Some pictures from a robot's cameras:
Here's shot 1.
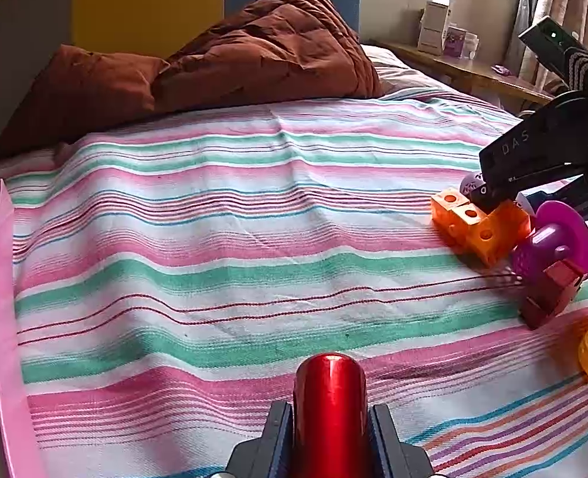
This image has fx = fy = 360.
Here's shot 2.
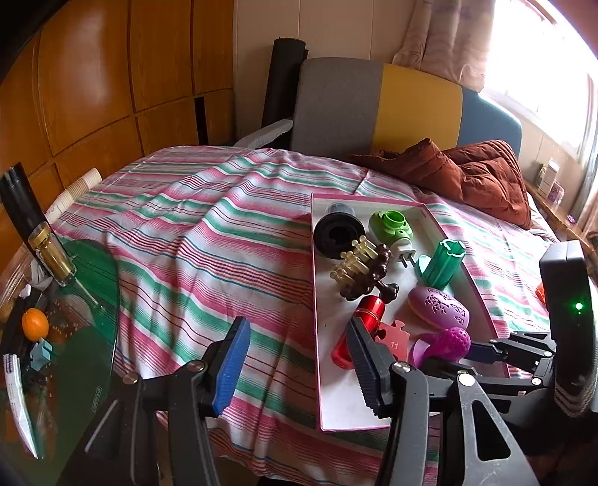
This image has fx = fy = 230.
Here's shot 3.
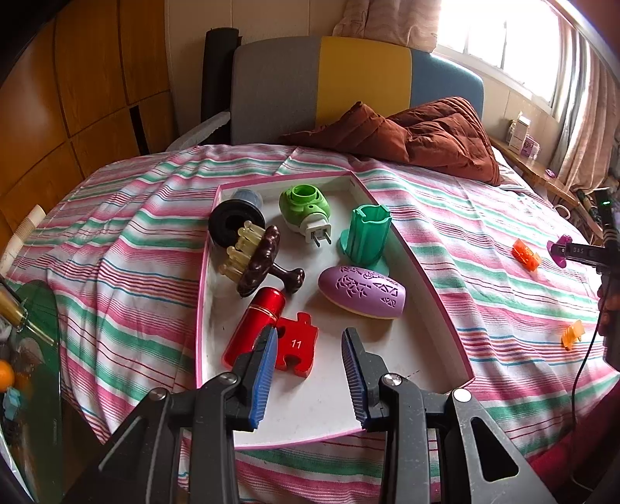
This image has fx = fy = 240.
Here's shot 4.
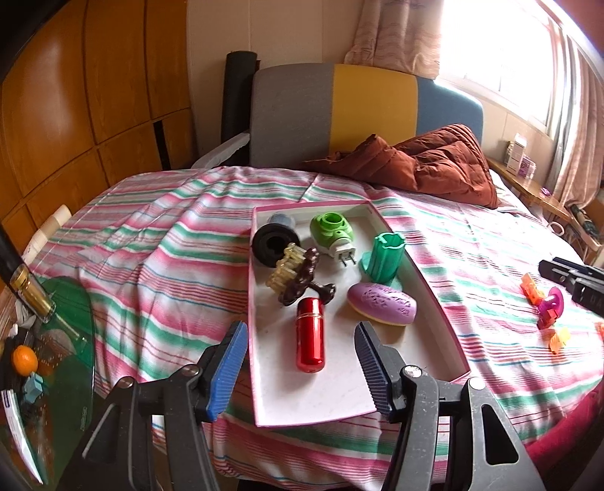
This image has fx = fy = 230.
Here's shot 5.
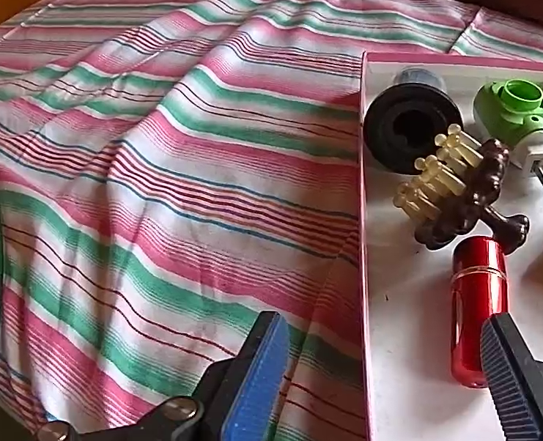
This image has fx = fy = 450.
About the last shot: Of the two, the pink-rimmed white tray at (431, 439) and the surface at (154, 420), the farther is the pink-rimmed white tray at (431, 439).
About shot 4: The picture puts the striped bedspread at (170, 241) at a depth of 33 centimetres.
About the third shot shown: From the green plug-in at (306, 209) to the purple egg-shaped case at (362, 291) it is 11 centimetres.
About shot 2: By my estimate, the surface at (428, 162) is 39 centimetres from the camera.
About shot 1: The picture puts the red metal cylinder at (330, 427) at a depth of 9 centimetres.
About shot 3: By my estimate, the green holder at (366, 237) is 21 centimetres from the camera.
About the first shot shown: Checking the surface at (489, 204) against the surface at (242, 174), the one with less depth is the surface at (489, 204).
